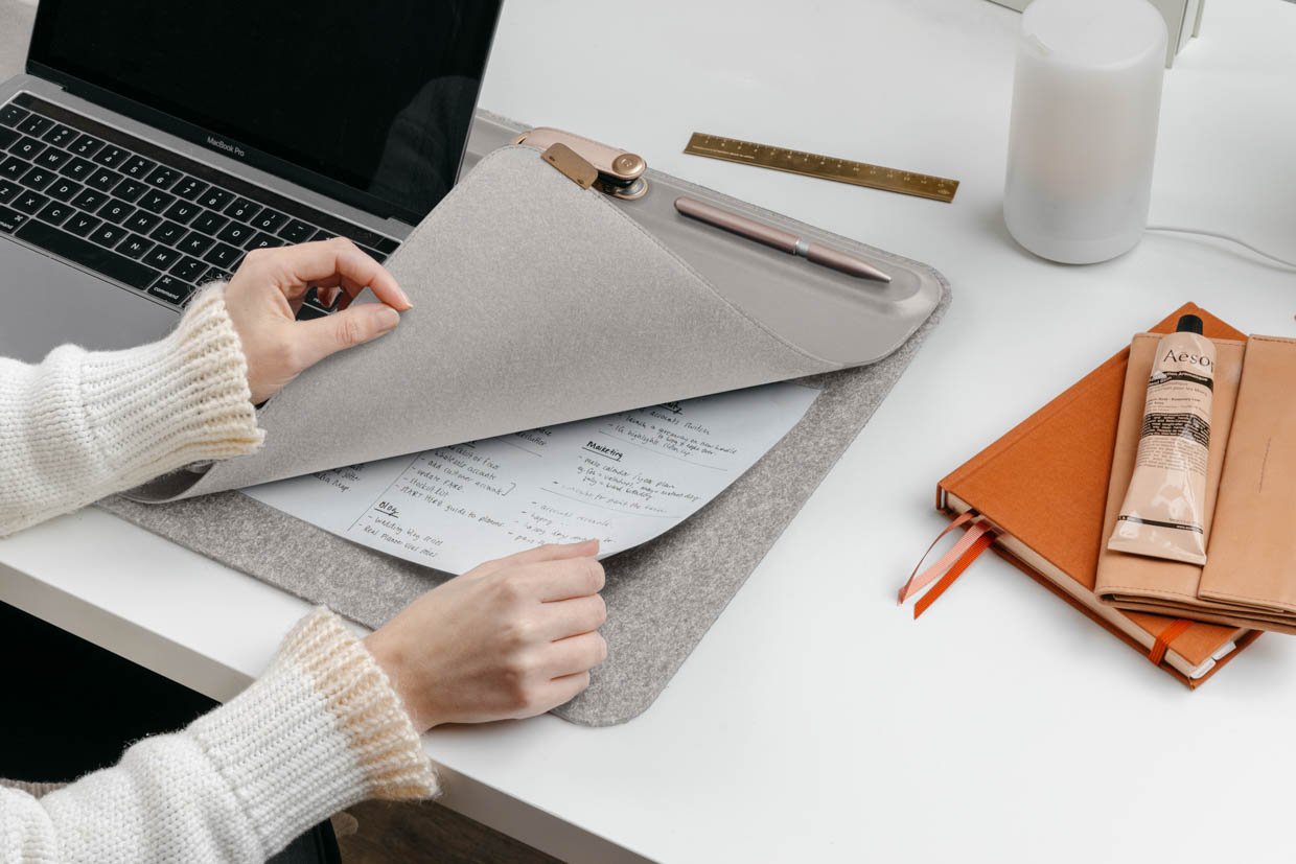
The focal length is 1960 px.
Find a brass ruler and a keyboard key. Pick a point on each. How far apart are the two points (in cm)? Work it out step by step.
Brass ruler: at (822, 166), depth ≈ 122.6 cm
Keyboard key: at (87, 254), depth ≈ 116.4 cm
Gap in the image plane ≈ 44.7 cm
Depth gap = 122.6 - 116.4 = 6.2 cm
Total distance = sqrt(gap in the image plane^2 + depth gap^2) = sqrt(44.7^2 + 6.2^2) = 45.1 cm
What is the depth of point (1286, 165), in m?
1.186
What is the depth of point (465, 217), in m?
1.049
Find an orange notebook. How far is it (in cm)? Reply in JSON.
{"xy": [1069, 513], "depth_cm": 101.0}
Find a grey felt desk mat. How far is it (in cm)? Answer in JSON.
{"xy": [638, 577], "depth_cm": 101.9}
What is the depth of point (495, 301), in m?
1.037
